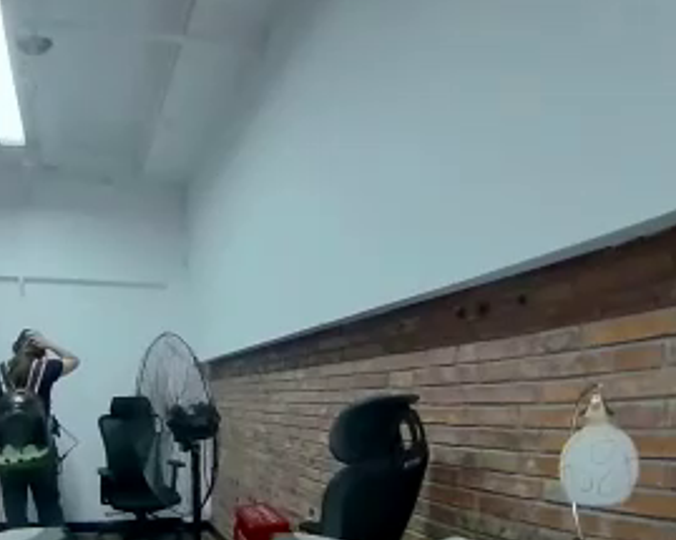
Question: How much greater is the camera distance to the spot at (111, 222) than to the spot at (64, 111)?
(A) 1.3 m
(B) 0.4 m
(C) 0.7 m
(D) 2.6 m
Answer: C

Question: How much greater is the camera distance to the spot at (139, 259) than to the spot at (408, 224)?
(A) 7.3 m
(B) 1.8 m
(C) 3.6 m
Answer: B

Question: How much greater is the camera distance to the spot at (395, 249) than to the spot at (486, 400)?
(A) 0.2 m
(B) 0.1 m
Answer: A

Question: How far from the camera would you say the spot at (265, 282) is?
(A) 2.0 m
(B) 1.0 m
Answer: A

